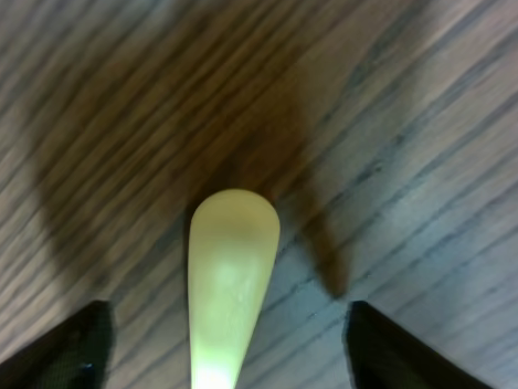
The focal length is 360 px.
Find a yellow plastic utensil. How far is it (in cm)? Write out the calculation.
Pixel: (234, 228)
Edges: (188, 288), (265, 292)
Apparent size = √((265 - 188)² + (292 - 288)²) = 77 px
True size ≈ 2.0 cm
Distance from the camera = focal length · true size / apparent size = 360 · 2.0 / 77 = 9.4 cm
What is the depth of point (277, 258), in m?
0.098
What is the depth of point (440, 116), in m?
0.082
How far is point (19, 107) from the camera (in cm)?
8.4
